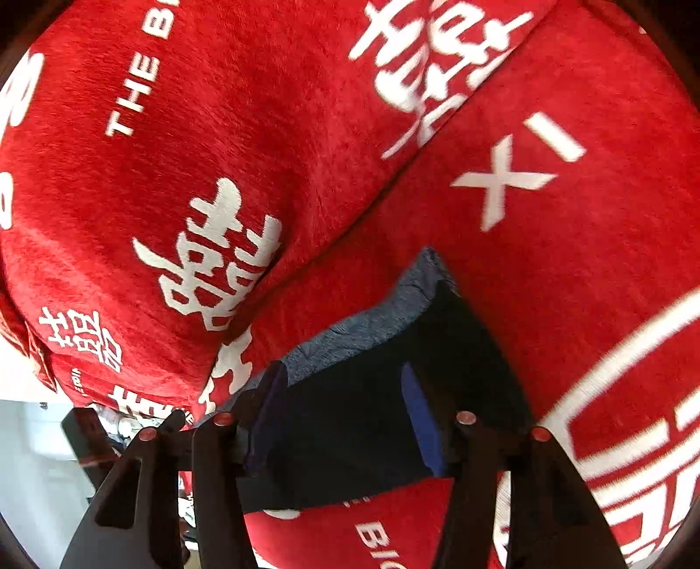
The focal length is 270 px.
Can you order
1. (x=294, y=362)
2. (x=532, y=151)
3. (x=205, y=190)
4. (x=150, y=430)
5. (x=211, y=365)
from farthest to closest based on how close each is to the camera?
1. (x=211, y=365)
2. (x=294, y=362)
3. (x=205, y=190)
4. (x=532, y=151)
5. (x=150, y=430)

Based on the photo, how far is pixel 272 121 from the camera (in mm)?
180

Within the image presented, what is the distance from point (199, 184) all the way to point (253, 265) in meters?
0.11

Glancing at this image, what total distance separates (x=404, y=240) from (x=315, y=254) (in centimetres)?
10.2

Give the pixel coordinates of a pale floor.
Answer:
(26, 482)

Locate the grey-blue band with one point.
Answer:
[363, 324]

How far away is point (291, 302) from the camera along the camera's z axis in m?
0.33

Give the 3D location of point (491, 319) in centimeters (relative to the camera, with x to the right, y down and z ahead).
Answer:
(11.1, 1.7, 18.4)

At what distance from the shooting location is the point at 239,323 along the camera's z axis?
0.37m

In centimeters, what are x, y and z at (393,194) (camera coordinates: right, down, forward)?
(4.8, -10.3, 25.4)

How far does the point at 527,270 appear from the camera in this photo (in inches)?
6.53

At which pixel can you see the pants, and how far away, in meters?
[350, 420], 0.221 meters

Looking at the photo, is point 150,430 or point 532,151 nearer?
point 150,430

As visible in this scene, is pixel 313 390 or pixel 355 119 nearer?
pixel 355 119

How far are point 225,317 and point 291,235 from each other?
15.6 cm

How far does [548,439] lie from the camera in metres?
0.06

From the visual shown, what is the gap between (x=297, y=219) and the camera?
26.1 cm

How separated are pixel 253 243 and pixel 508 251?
0.785 feet

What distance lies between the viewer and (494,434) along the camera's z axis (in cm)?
6.8

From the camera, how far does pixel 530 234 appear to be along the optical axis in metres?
0.16
